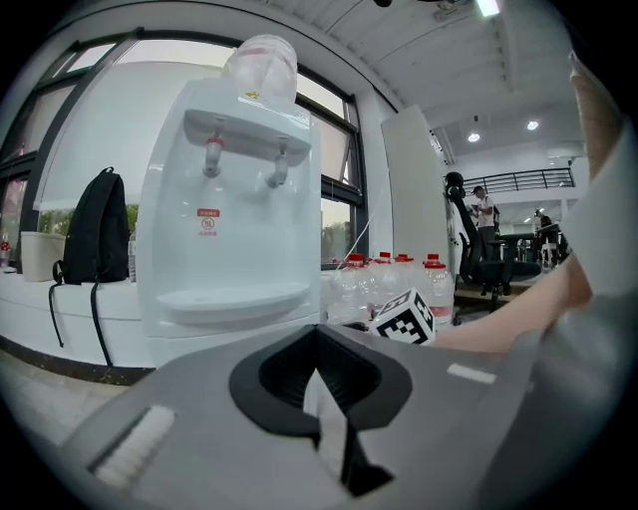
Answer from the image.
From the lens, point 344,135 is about 141.5cm away.
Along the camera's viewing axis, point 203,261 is 19.9cm out.
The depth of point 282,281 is 27.3cm.
